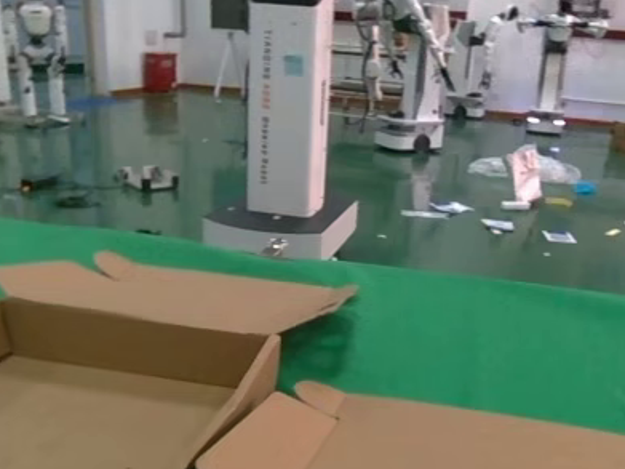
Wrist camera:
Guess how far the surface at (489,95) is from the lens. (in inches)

Its depth is about 269.7in.

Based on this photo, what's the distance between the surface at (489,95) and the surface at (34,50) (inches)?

About 177.8in, straight-line.

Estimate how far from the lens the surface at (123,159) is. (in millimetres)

4948mm, roughly.

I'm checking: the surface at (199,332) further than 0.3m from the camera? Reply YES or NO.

YES

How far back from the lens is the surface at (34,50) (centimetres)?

I'd say 577.4cm.

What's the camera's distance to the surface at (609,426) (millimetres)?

The depth is 468mm.

